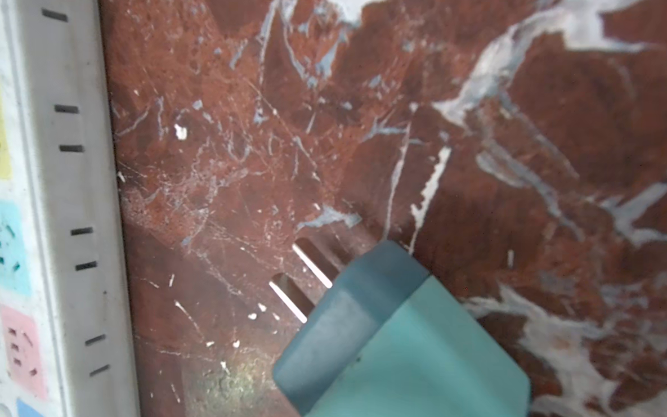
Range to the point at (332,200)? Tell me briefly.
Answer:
Estimated at 109 mm.
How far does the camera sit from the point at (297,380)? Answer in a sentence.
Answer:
It's roughly 88 mm from the lens.
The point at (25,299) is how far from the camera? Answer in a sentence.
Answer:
I'd say 155 mm.
